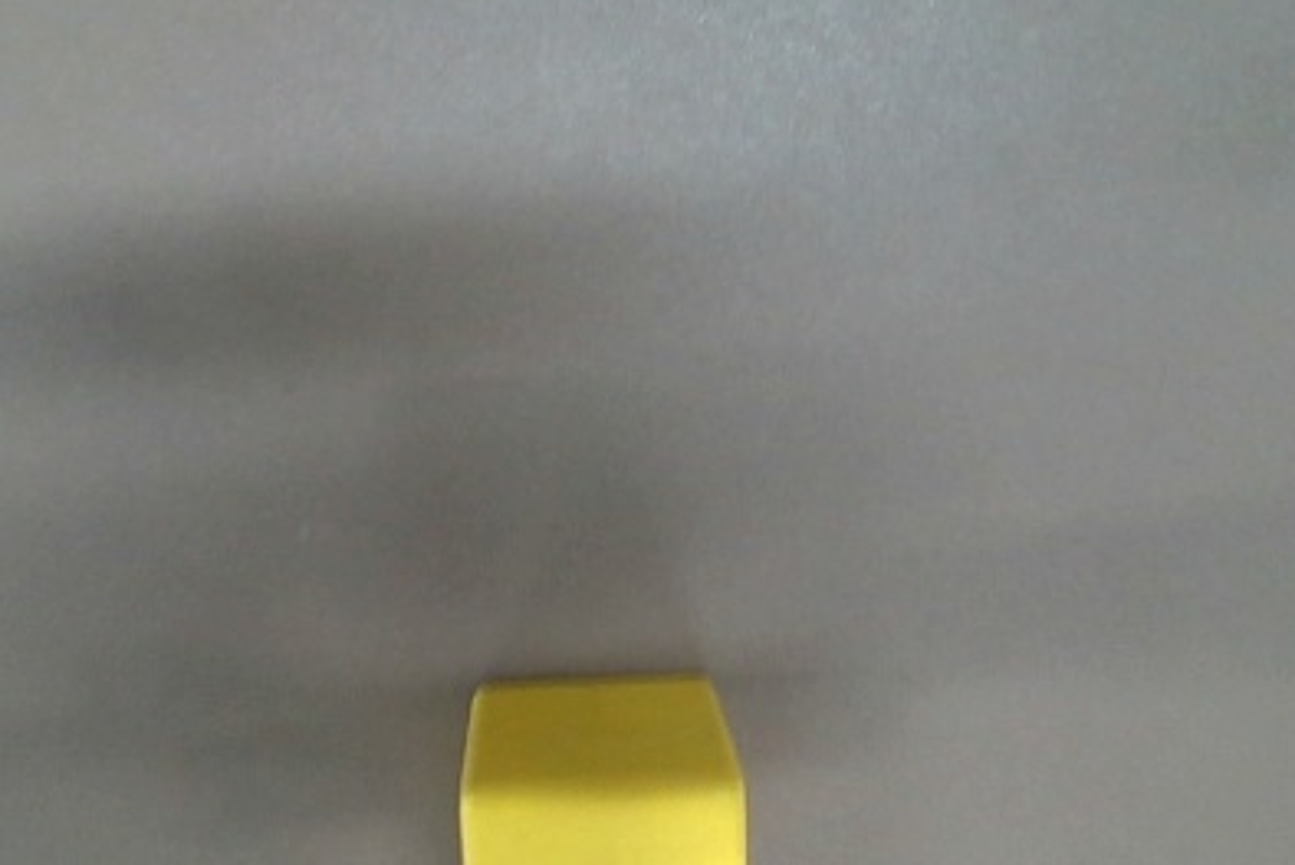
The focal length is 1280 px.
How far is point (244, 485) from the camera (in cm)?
25.3
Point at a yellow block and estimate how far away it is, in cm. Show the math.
Location: (599, 810)
Endpoints: (466, 861), (745, 849)
Apparent span = √((745 − 466)² + (861 − 849)²) = 279 px
True span ≈ 4.9 cm
Depth = focal length × true span ÷ apparent span = 1280 × 4.9 ÷ 279 = 22.5 cm
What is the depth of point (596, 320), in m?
0.245
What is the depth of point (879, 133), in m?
0.237
